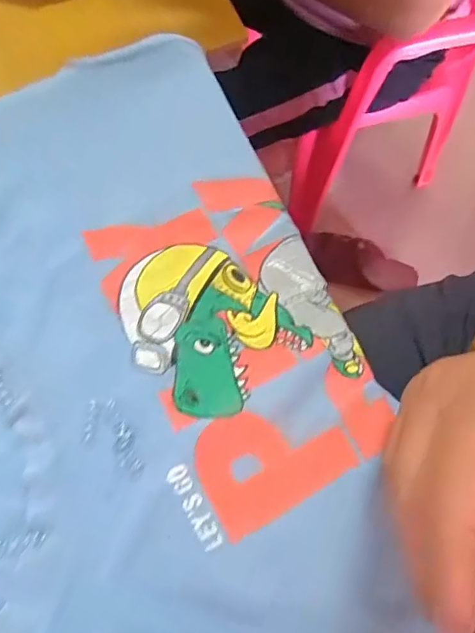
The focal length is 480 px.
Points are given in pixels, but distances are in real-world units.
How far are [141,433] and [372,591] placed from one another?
4.31 inches

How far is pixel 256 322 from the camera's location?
228mm

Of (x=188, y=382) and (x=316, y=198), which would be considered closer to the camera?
(x=188, y=382)

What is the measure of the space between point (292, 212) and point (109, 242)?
84.2 cm

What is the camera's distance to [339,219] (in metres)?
1.02

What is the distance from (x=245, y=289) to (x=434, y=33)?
492 millimetres

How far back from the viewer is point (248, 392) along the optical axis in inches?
8.62

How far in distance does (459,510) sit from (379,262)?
0.84 metres

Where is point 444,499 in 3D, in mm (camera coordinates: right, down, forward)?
(63, 55, 157)

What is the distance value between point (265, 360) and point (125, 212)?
103mm

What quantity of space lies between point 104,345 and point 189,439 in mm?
58

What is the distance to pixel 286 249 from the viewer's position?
9.34 inches

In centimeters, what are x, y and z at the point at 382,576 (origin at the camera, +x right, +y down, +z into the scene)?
(5.6, 10.1, 20.3)

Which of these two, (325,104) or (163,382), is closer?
(163,382)

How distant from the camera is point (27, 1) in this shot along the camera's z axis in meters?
0.55

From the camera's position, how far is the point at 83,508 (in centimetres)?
20.3

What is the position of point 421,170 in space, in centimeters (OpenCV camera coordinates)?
(37.6, -30.2, 99.5)

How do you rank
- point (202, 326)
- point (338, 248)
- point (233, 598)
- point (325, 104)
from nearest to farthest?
point (233, 598)
point (202, 326)
point (325, 104)
point (338, 248)

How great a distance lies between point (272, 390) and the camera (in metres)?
0.22

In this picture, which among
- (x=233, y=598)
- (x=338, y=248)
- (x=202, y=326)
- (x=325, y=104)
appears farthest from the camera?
(x=338, y=248)

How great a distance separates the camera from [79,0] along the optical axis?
1.787 ft

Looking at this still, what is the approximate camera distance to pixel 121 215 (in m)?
0.24
